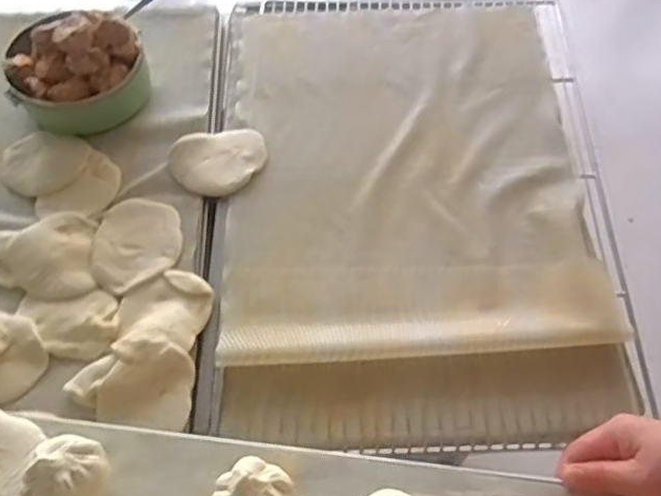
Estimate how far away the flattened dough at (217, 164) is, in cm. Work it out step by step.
Endpoints: (167, 164), (266, 164)
True span: about 10.8 cm
Span in pixels = 266 - 167 = 99 px
Focal length: about 660 px
Distance from the camera = focal length * true span / span in pixels = 660 * 10.8 / 99 = 72.0 cm
